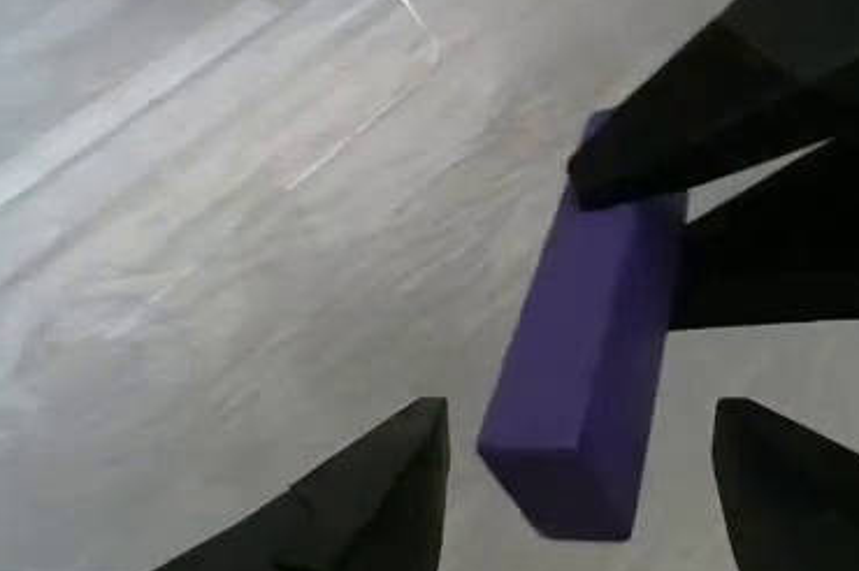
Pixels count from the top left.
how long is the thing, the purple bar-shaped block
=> 2.0 in
